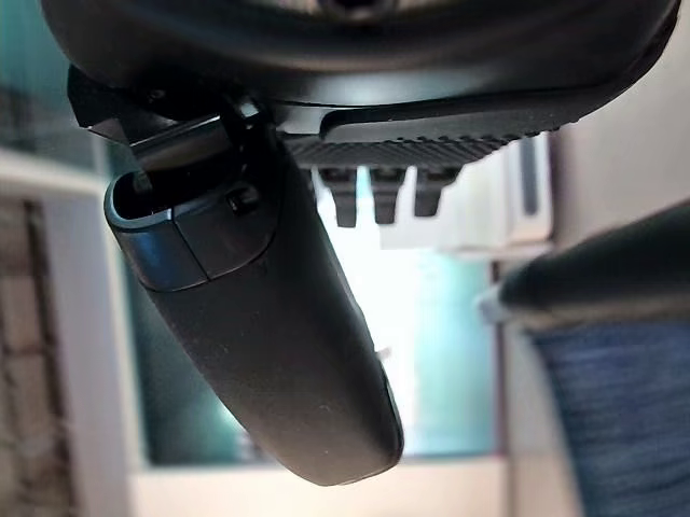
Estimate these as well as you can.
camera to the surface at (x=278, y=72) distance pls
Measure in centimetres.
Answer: 4.8
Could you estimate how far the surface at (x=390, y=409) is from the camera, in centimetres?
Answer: 8.5
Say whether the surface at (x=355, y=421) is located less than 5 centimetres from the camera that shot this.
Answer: Nope
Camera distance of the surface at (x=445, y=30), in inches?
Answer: 1.7
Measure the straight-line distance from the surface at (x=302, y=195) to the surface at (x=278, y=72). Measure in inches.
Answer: 0.8
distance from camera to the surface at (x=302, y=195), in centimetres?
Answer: 6.1
